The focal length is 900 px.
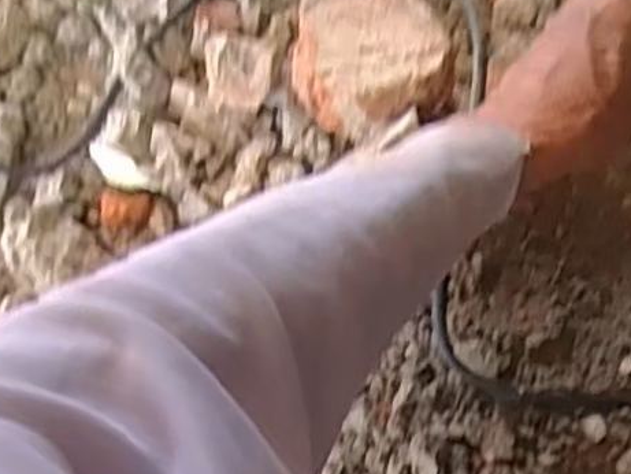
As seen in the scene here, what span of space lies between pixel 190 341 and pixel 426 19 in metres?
0.312

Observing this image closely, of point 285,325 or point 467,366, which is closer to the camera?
point 285,325

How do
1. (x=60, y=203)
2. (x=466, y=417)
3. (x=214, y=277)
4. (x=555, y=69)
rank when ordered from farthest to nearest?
(x=60, y=203) → (x=466, y=417) → (x=555, y=69) → (x=214, y=277)

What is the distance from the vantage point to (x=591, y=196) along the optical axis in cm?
52.0

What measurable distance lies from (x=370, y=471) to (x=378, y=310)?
170mm

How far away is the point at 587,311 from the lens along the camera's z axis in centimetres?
49.2

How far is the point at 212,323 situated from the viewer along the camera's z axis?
0.260 metres

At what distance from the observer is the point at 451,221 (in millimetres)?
348

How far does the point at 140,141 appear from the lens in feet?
1.813

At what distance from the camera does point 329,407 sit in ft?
0.992

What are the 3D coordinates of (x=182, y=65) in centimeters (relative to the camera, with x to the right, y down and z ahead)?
(-8.0, -10.6, 57.7)

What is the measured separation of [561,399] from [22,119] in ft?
1.211

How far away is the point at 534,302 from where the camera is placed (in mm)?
486

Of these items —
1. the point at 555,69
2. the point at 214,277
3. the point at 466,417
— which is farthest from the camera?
the point at 466,417

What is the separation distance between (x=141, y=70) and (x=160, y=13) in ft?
0.172

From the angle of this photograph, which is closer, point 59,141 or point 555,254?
point 555,254

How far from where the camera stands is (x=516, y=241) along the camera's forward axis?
50.2 cm

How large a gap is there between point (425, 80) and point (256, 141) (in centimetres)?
12.0

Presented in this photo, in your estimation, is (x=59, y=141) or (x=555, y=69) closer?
(x=555, y=69)

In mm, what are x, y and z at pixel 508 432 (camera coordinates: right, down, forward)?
(96, 98, 439)

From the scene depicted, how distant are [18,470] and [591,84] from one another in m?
0.283

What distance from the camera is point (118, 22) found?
59.3cm

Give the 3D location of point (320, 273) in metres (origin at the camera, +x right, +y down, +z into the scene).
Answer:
(0.002, 0.012, 0.294)
